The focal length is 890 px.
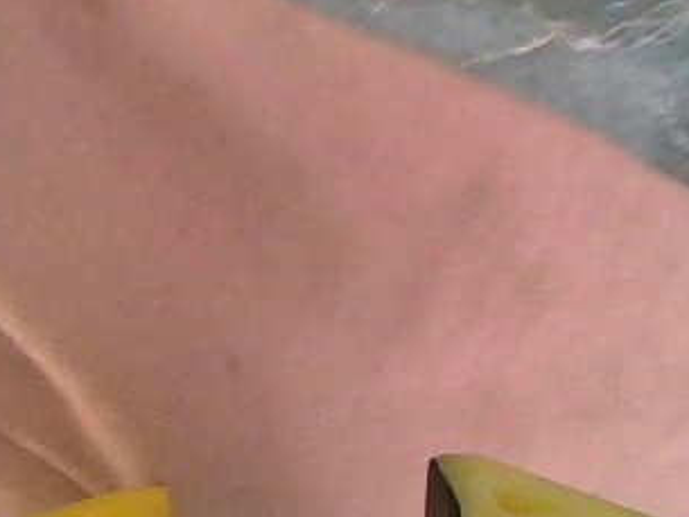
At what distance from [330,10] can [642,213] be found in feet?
0.18

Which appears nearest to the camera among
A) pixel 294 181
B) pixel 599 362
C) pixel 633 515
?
pixel 633 515

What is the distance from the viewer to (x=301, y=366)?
4.69 inches

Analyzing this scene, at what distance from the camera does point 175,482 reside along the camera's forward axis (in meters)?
0.12

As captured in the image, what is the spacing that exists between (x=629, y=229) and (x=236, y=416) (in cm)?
6.2

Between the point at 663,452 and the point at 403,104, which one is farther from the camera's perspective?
the point at 663,452

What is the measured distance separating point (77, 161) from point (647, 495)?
0.328ft

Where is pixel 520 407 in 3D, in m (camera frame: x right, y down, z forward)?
(0.025, 0.021, 0.132)

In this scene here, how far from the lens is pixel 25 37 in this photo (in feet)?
0.32

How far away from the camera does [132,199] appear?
0.11 metres

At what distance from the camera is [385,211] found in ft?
0.38

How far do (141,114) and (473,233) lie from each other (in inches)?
1.87

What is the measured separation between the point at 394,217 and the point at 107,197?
0.122 ft

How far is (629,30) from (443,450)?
0.210ft

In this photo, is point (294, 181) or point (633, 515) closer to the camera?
point (633, 515)

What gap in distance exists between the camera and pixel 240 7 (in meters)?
0.10

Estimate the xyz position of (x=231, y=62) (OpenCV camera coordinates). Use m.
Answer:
(-0.014, -0.024, 0.106)

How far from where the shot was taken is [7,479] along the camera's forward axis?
11.0 cm

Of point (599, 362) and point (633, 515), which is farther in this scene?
point (599, 362)

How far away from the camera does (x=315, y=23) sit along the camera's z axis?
108 mm

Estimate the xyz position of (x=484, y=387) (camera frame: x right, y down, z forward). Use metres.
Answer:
(0.020, 0.018, 0.129)

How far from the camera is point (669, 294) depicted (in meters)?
0.14

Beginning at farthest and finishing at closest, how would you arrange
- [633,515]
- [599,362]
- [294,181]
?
[599,362] → [294,181] → [633,515]
